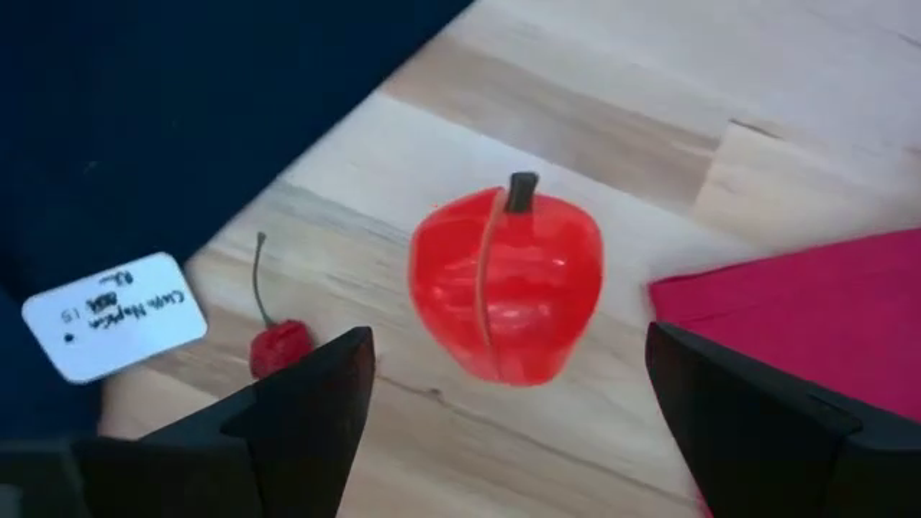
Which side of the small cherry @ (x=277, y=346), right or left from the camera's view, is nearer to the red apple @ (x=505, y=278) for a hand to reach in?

Right

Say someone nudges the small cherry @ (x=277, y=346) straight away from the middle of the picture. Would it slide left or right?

Left

